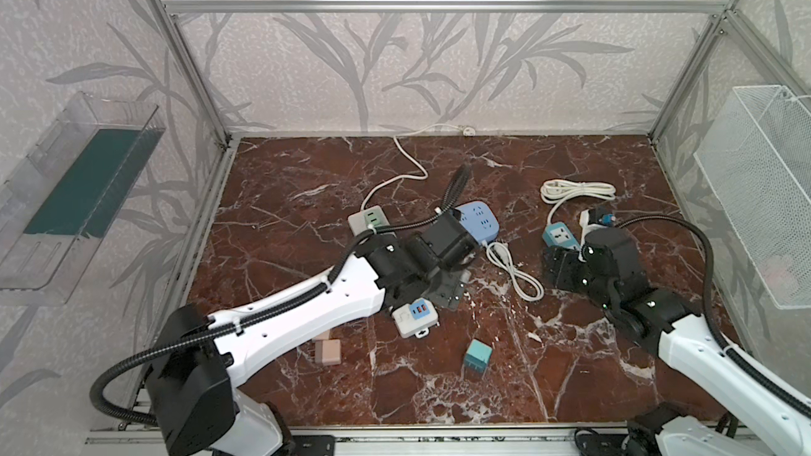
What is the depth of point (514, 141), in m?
1.238
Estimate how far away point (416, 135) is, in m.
1.257
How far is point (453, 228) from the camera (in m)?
0.600
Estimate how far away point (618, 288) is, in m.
0.626
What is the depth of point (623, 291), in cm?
62.9
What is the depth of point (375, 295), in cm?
51.6
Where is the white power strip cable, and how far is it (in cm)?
(402, 179), 115.0 cm
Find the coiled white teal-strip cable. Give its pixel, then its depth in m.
(555, 191), 1.099 m
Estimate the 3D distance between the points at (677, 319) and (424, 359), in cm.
46.7
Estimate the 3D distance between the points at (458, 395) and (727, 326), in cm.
56.3
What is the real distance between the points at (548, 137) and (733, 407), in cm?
83.3
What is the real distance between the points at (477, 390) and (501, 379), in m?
0.050
